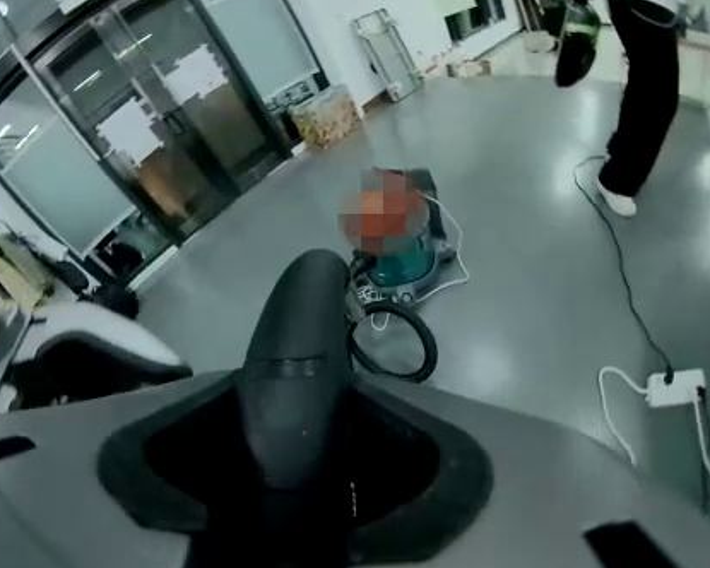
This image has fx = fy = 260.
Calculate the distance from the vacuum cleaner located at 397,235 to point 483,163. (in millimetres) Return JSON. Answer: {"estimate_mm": 1116}
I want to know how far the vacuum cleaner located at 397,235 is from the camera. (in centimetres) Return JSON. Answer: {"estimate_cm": 89.2}
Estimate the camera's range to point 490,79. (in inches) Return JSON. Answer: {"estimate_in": 93.7}
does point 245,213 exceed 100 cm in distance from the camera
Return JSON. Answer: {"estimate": true}
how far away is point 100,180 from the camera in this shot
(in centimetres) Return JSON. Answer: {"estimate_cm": 162.6}
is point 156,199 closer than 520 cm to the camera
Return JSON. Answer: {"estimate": true}
